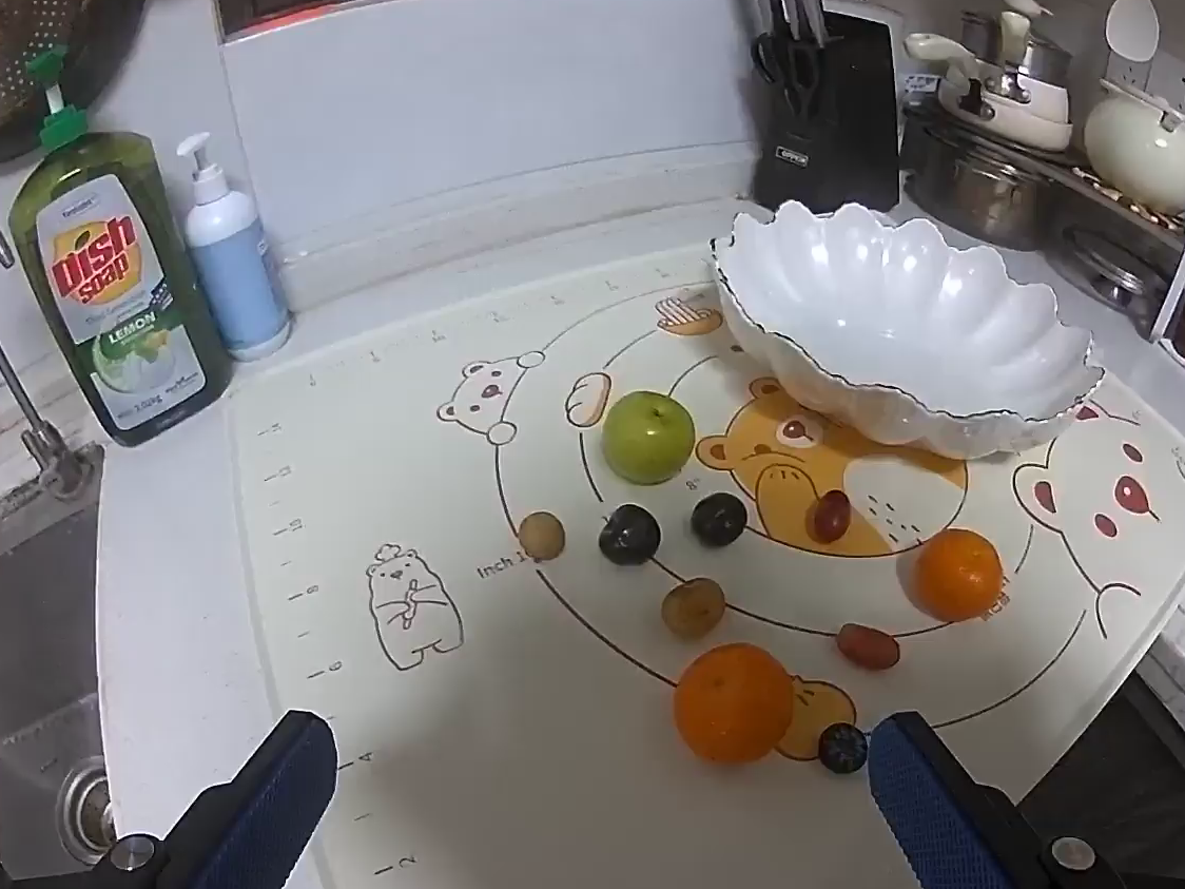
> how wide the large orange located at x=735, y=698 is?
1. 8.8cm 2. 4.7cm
2
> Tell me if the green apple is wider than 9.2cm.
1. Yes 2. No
2
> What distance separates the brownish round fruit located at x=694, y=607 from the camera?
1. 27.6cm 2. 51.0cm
1
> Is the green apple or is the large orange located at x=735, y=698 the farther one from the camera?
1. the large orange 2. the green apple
2
